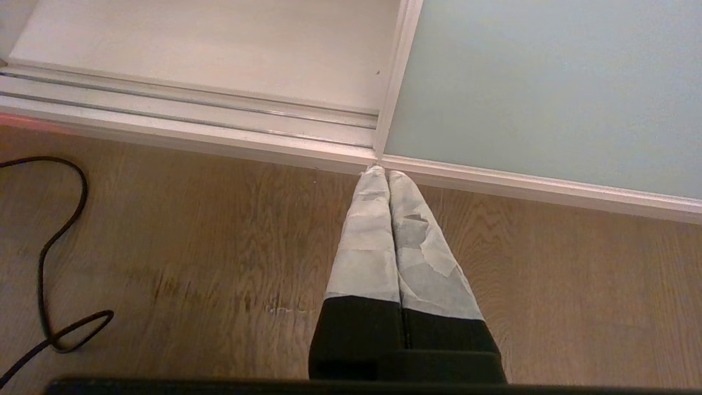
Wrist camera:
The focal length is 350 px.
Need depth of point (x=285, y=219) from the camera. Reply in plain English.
Point (x=285, y=219) lies at roughly 67.7 cm from the camera.
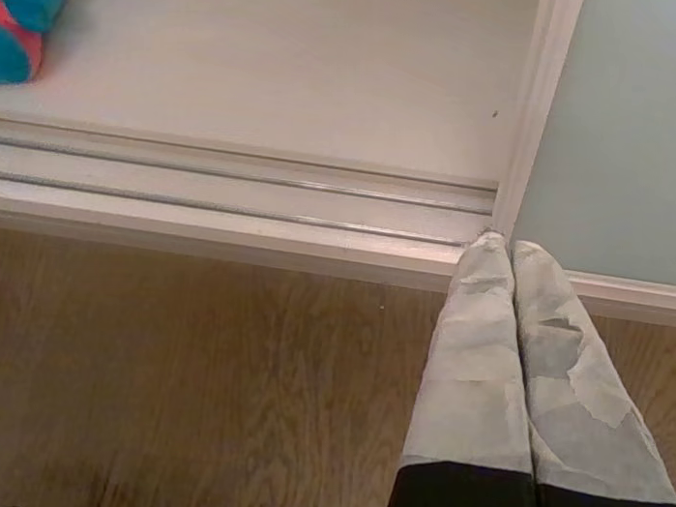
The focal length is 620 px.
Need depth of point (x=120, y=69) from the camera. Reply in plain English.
Point (x=120, y=69) lies at roughly 75.8 cm from the camera.
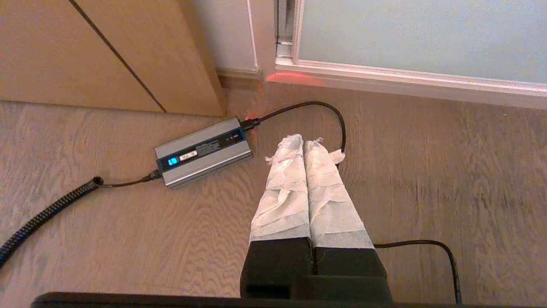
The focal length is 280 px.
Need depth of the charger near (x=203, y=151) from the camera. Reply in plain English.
The charger near (x=203, y=151) lies at roughly 67.2 cm from the camera.
